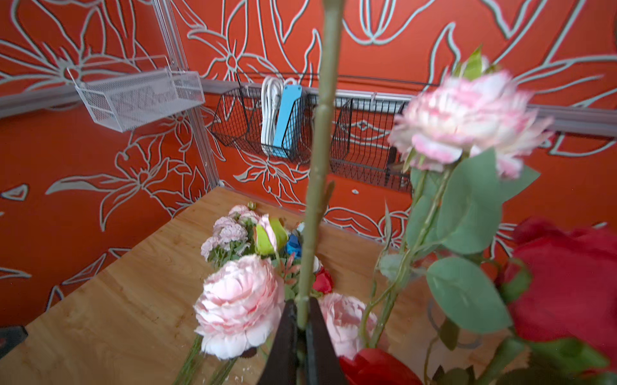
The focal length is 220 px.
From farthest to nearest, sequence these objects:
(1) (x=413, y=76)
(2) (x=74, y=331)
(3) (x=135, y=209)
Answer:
(3) (x=135, y=209), (2) (x=74, y=331), (1) (x=413, y=76)

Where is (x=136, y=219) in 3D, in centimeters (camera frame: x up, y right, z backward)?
(-10.9, -55.9, -73.1)

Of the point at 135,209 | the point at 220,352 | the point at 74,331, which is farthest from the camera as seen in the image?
the point at 135,209

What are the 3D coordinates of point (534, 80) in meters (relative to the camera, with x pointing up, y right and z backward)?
(0.162, 0.384, -0.355)

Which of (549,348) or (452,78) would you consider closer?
(549,348)

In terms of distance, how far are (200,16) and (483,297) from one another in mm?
805

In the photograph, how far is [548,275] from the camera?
3.47 inches

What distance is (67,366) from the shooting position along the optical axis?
1.454 ft

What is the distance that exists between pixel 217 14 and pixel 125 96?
1.020 ft

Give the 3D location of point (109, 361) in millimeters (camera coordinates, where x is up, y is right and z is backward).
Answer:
(-342, -396, -445)

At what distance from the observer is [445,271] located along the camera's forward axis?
11.7 centimetres

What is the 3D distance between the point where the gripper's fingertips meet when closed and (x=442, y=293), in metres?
0.081

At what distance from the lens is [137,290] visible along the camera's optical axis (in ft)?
1.872

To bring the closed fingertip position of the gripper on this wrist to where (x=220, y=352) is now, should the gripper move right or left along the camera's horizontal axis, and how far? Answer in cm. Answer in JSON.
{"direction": "left", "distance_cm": 5.6}

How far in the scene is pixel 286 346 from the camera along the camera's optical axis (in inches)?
2.63

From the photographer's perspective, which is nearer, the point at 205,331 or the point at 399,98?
the point at 205,331

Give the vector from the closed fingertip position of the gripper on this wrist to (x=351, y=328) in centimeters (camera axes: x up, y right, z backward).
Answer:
(-5.3, 4.0, -7.2)

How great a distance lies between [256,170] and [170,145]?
0.315m

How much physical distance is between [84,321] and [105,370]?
152 millimetres

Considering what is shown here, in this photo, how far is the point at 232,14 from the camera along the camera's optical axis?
0.560 m

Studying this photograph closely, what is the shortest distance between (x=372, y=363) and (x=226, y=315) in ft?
0.315

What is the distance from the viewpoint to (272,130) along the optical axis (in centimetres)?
53.4

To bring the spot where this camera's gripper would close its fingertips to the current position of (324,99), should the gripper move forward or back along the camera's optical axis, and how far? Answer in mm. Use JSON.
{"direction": "back", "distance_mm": 39}

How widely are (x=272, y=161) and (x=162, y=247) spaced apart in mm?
434

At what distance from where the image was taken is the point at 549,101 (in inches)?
14.10

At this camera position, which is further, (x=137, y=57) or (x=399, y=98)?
(x=137, y=57)

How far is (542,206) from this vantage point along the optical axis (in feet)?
1.428
